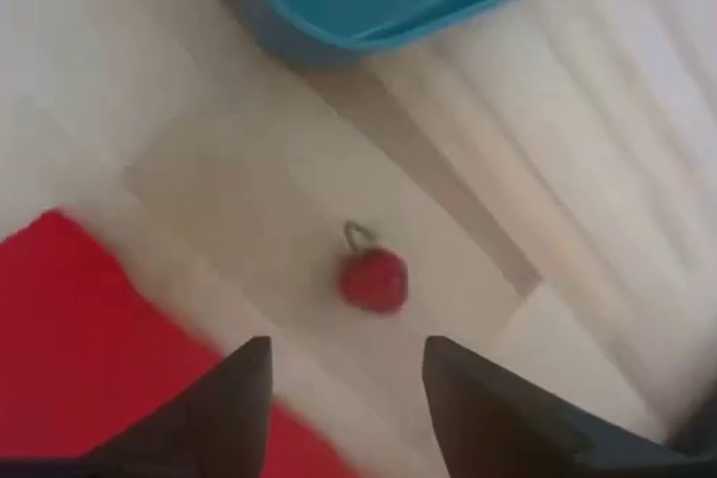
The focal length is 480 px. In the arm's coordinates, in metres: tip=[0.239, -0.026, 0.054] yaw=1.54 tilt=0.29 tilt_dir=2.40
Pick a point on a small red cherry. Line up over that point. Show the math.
Small red cherry: at (374, 278)
Going straight down, the gripper lands at: (301, 293)
Offset right in the image ~ 0.026 m
Offset up in the image ~ 0.006 m
Image right, in the arm's axes = (cos(yaw), sin(yaw)) = (cos(1.54), sin(1.54)) = (0.031, 1.000)
Image up, in the arm's axes = (-sin(yaw), cos(yaw)) = (-1.000, 0.031)
Move = offset right * image right + offset up * image up = 0.026 * (0.031, 1.000) + 0.006 * (-1.000, 0.031) = (-0.005, 0.026) m
Target = tip + move = (0.239, -0.026) + (-0.005, 0.026) = (0.234, 0.000) m
Length of the move = sqrt((-0.005)**2 + 0.026**2) = 0.026 m
Lined up to begin with (within 0.02 m)? 0.026 >= 0.02, so no
